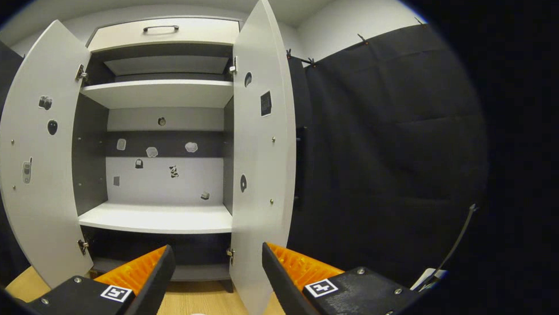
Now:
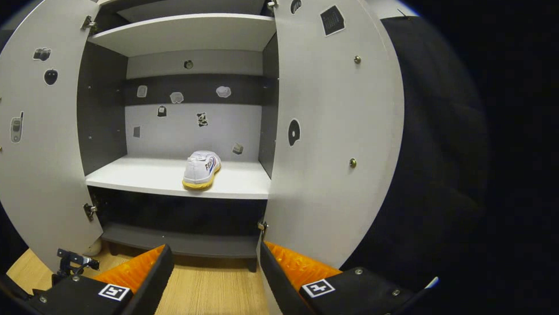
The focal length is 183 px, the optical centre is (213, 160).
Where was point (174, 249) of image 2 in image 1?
hidden
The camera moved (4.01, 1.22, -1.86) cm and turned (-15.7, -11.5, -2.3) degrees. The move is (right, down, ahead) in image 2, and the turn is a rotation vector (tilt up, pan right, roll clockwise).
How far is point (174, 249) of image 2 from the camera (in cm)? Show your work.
In image 1: hidden, so can't triangulate
Estimated depth ~ 46.0 cm
